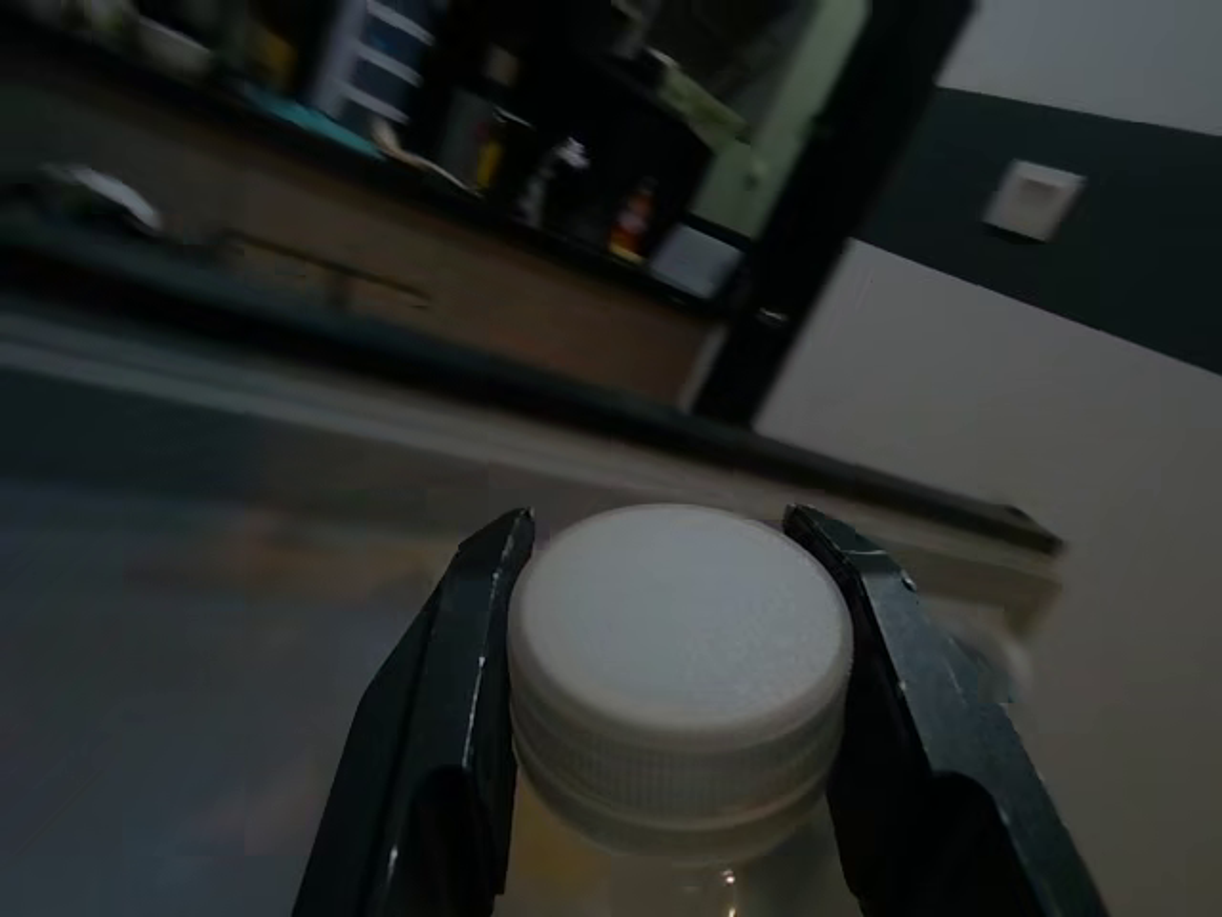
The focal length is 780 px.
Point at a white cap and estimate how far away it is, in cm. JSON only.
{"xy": [680, 639], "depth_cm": 7.7}
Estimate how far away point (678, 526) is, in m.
0.10
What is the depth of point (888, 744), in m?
0.07
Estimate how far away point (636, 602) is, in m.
0.08
